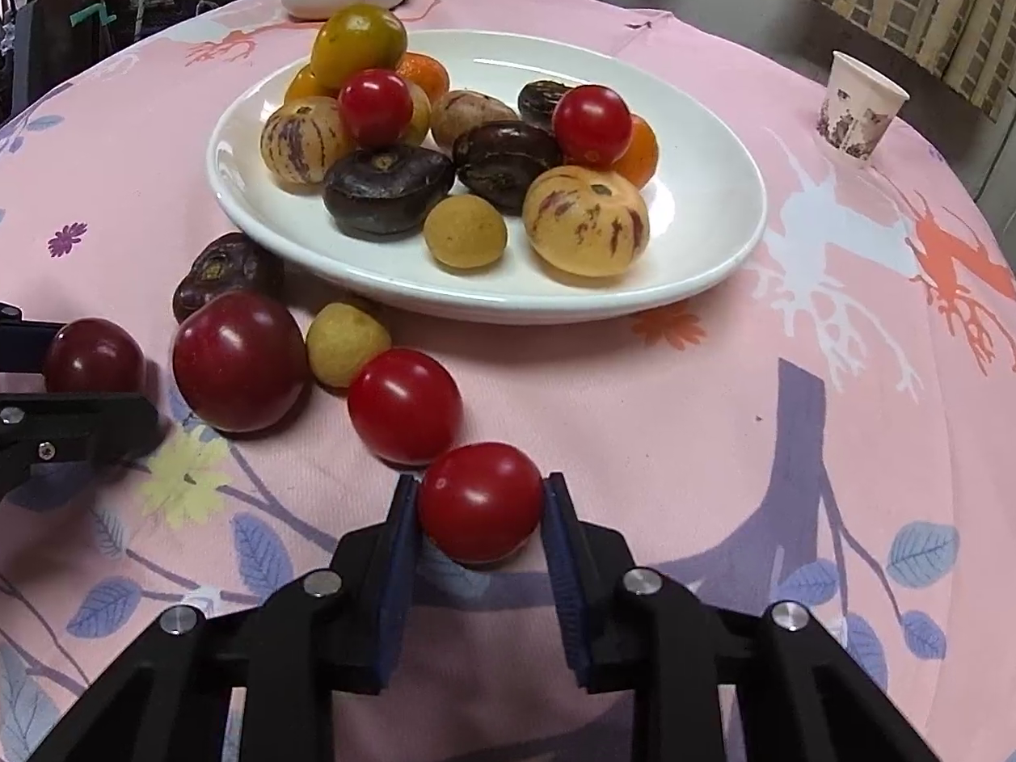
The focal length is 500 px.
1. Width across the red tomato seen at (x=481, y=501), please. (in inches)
1.1 inches
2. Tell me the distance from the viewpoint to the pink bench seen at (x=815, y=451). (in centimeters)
14.8 centimeters
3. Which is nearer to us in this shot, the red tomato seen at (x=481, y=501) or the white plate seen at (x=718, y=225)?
the red tomato
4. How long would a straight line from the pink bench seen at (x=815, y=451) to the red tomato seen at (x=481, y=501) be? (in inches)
5.0 inches
